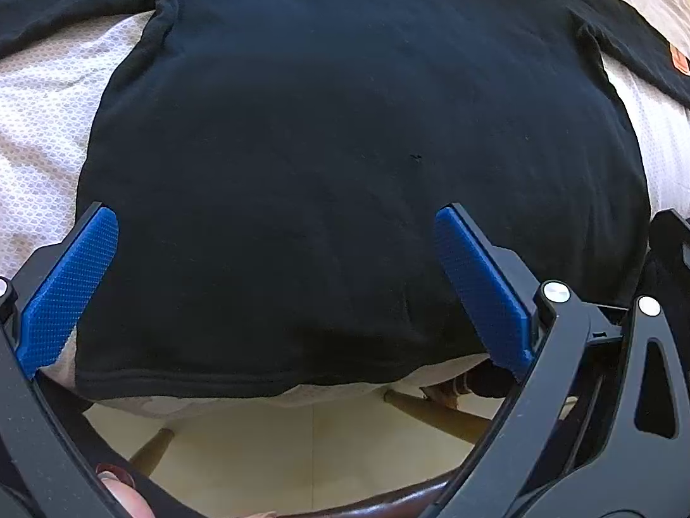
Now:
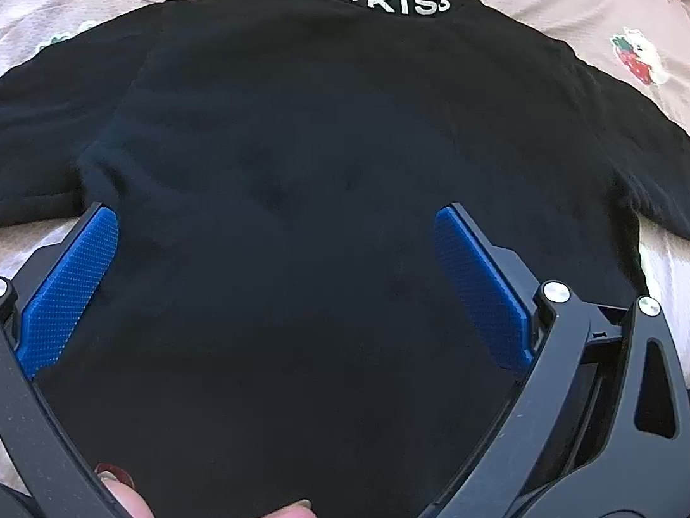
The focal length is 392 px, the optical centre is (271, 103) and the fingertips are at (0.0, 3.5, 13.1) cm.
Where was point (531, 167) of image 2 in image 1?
out of view
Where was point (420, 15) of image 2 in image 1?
out of view
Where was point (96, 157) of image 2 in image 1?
out of view
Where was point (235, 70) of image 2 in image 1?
out of view
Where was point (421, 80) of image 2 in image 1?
out of view
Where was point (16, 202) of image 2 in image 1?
[87, 2]
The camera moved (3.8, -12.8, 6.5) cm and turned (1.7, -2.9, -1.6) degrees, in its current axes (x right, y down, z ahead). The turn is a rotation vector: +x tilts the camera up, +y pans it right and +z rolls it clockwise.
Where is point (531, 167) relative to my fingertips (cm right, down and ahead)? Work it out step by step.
Same point in image 1: out of view, so can't triangulate
Depth by eye ~ 23.0 cm
Right of the camera ~ 18.4 cm
Down from the camera ~ 4.6 cm
From the fingertips = (right, down, depth) - fingertips = (18.4, 4.6, 23.0) - (0.0, 3.5, 13.1) = (18.4, 1.1, 9.9) cm
Would the fingertips close on that exact spot? no
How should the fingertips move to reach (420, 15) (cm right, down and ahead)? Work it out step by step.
Same point in image 1: out of view, so can't triangulate
Depth by eye ~ 30.0 cm
Right of the camera ~ 12.3 cm
Down from the camera ~ -7.2 cm
From the fingertips = (right, down, depth) - fingertips = (12.3, -7.2, 30.0) - (0.0, 3.5, 13.1) = (12.3, -10.7, 16.9) cm
Would the fingertips close on that exact spot? no
